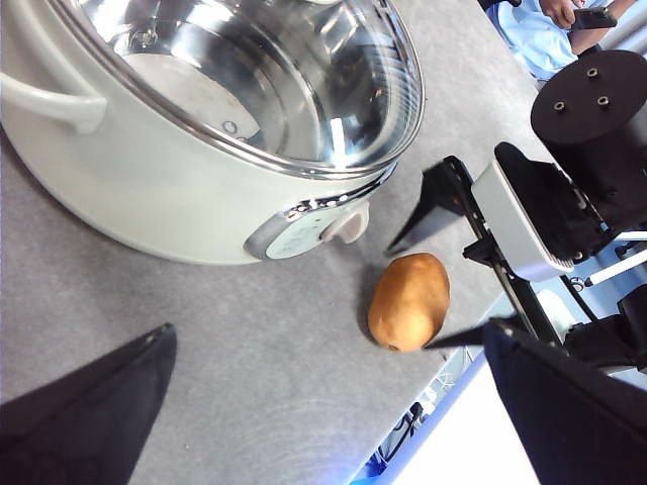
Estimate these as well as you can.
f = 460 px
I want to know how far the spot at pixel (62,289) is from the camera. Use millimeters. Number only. 269
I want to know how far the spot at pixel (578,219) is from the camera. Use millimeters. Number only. 271
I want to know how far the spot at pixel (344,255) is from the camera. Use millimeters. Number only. 411
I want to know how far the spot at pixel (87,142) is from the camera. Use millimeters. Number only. 218
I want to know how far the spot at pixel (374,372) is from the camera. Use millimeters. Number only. 375
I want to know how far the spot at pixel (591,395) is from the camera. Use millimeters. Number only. 87
